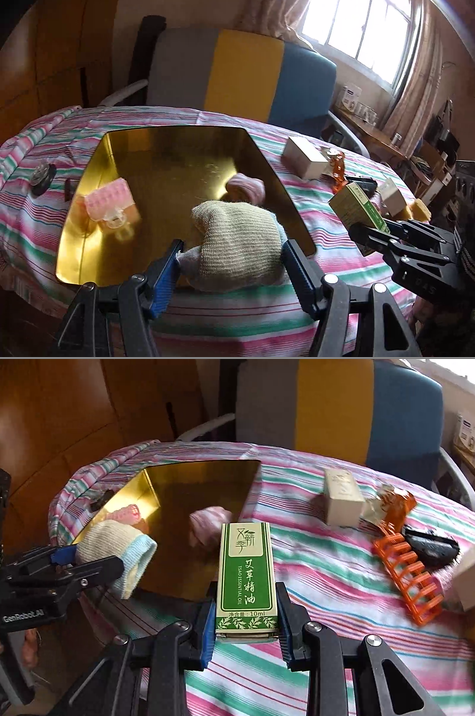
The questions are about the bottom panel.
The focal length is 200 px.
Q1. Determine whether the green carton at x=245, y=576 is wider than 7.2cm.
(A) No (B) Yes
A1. (A) No

